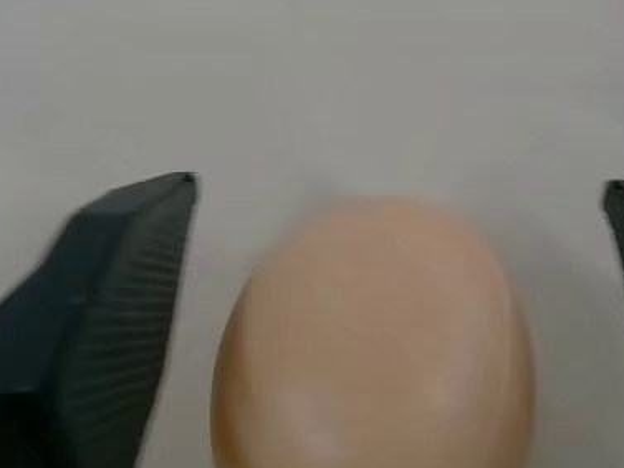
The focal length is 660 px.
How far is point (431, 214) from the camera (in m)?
0.090
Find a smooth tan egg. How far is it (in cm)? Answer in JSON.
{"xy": [374, 419], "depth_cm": 6.6}
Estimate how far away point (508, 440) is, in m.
0.075
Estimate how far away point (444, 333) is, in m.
0.076
